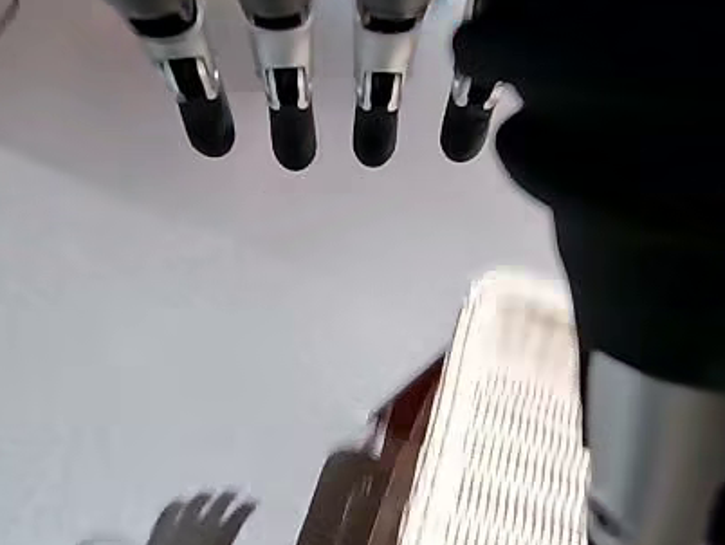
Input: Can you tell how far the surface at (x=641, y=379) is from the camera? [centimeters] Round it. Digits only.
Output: 7
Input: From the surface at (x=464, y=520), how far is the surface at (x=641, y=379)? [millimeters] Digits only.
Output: 322
